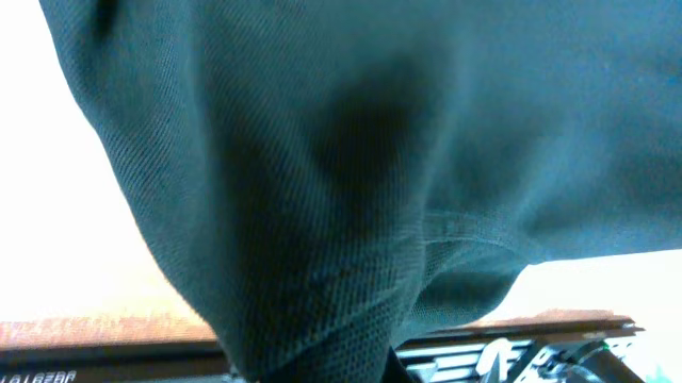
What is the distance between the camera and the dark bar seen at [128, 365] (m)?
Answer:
0.179
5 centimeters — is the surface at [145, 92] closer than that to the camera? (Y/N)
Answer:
N
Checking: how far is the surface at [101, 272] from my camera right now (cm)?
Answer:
16.8
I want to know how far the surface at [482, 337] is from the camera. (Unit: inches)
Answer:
12.5
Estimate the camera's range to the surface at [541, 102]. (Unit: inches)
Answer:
8.6
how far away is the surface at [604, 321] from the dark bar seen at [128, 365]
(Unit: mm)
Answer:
506
